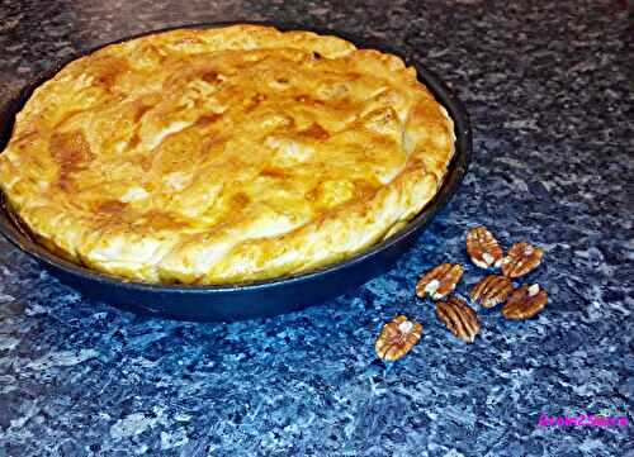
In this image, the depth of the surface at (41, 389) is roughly 60 centimetres.
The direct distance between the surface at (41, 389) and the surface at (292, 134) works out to 21 centimetres.
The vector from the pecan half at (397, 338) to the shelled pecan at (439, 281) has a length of 5 centimetres.
